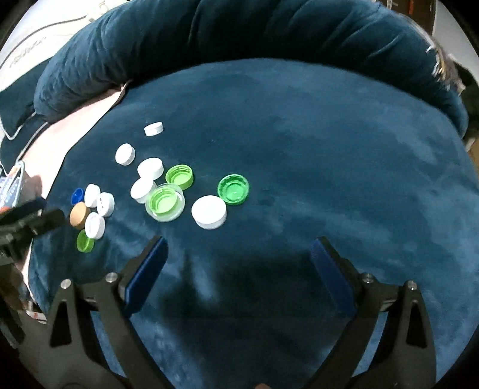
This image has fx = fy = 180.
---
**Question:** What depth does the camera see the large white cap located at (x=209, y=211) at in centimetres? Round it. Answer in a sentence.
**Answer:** The camera is 16 cm from the large white cap located at (x=209, y=211).

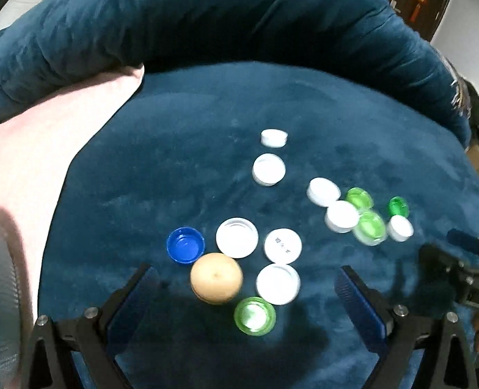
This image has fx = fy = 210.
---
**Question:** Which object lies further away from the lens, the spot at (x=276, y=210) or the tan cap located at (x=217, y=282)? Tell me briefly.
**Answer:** The spot at (x=276, y=210).

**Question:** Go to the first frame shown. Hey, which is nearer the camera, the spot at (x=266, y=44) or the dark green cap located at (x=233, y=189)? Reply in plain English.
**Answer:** The dark green cap located at (x=233, y=189), by the look of it.

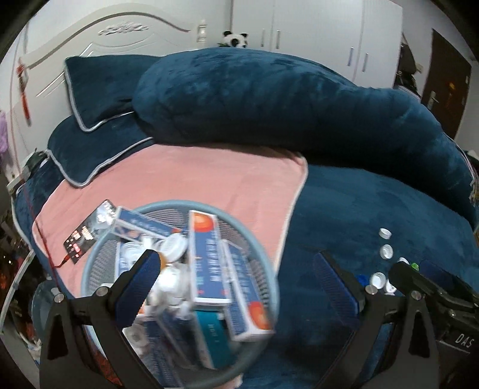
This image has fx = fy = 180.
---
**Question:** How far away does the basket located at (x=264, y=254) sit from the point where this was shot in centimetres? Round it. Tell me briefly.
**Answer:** Roughly 22 cm.

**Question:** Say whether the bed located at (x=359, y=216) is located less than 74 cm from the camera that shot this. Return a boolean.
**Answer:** true

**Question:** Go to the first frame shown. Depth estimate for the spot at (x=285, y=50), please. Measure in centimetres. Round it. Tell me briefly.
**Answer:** Approximately 29 cm.

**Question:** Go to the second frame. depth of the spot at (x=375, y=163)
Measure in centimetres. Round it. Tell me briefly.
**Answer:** Roughly 25 cm from the viewpoint.

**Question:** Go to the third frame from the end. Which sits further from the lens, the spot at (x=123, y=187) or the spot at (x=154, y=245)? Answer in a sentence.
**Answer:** The spot at (x=123, y=187) is farther.

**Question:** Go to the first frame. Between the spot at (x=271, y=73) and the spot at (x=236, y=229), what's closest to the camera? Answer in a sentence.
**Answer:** It's the spot at (x=236, y=229).

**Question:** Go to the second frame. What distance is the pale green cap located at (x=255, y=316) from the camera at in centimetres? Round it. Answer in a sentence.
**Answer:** It's about 14 cm away.

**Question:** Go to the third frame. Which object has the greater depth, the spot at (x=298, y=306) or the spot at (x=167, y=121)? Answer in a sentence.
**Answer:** The spot at (x=167, y=121) is farther.

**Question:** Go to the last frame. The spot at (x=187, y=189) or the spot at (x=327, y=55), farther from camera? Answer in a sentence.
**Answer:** The spot at (x=327, y=55) is farther.

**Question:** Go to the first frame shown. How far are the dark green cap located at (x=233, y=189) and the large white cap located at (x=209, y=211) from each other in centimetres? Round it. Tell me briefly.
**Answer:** ~3 cm

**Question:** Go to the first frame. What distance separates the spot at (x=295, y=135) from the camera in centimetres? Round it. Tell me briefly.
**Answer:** 21 cm from the camera.

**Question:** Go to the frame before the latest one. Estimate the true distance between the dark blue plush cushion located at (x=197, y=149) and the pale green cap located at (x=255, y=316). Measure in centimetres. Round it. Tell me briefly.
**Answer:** 18 cm or so.

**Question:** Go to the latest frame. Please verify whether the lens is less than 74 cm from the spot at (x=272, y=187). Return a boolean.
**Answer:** true

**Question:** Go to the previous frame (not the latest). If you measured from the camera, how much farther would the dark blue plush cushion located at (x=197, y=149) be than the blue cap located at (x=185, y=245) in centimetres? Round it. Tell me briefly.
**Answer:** Something like 7 cm.

